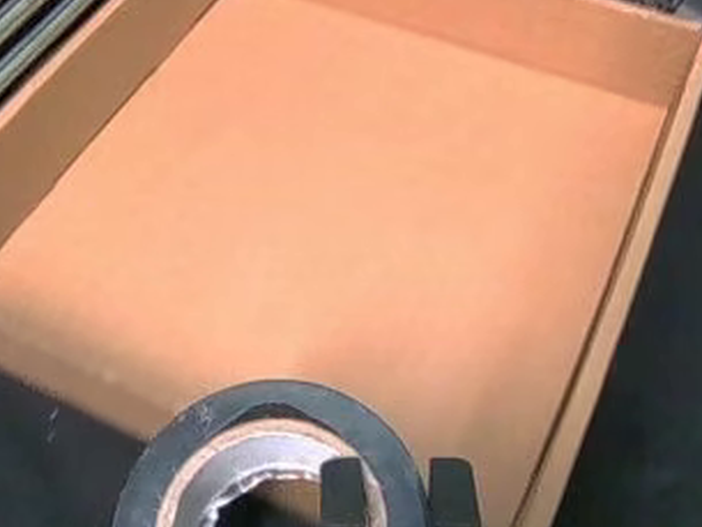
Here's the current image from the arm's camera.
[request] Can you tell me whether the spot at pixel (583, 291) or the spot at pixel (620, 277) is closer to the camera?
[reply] The spot at pixel (620, 277)
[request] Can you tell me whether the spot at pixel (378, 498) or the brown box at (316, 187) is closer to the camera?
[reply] The spot at pixel (378, 498)
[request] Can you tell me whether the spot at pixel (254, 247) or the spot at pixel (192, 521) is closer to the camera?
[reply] The spot at pixel (192, 521)
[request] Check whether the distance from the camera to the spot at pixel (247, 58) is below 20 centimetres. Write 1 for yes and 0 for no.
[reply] 0
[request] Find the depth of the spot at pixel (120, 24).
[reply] ~32.2 centimetres
